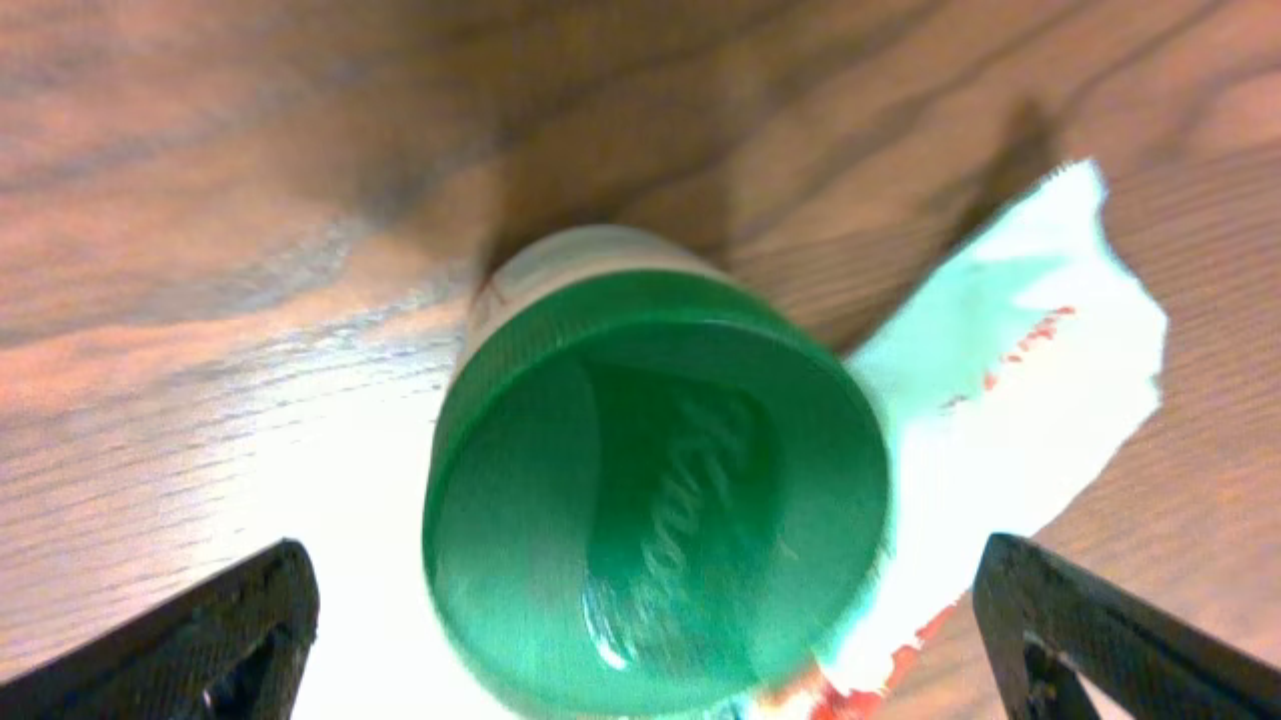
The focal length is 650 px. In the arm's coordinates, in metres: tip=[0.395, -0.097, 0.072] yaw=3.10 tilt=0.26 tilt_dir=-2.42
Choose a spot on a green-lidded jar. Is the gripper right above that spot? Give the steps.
Green-lidded jar: pixel (655, 517)
Spot straight below the gripper: (633, 595)
Offset right in the image ≈ 0.001 m
Offset up in the image ≈ 0.016 m
Image right, in the arm's axes = (cos(yaw), sin(yaw)) = (cos(3.10), sin(3.10)) = (-0.999, 0.042)
Image up, in the arm's axes = (-sin(yaw), cos(yaw)) = (-0.042, -0.999)
Move = offset right · image right + offset up · image up = 0.001 · (-0.999, 0.042) + 0.016 · (-0.042, -0.999) = (-0.002, -0.016) m
Target = tip + move = (0.395, -0.097) + (-0.002, -0.016) = (0.393, -0.113) m
Length of the move = √((-0.002)² + (-0.016)²) = 0.016 m
Lined up (within 0.02 m)? 0.016 < 0.02, so yes
